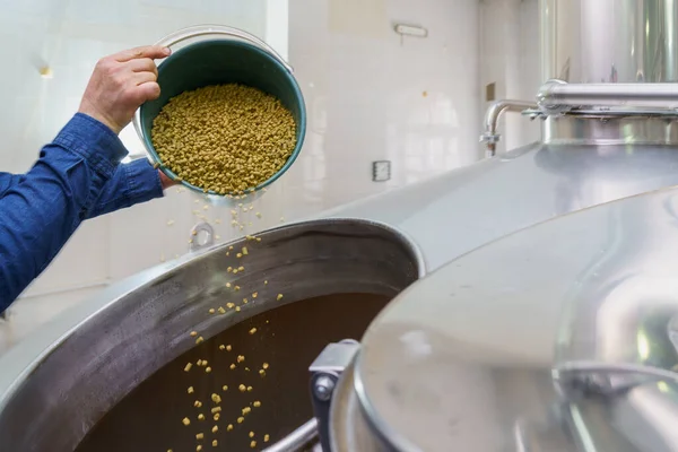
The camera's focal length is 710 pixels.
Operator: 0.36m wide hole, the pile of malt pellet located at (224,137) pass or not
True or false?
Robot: true
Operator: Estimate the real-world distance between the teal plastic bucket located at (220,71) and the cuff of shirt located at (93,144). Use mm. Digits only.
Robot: 347
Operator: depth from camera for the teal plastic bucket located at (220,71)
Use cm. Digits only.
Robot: 126.6
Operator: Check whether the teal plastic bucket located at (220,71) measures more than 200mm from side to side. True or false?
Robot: true
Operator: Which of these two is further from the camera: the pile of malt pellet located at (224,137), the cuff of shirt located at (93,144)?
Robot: pile of malt pellet
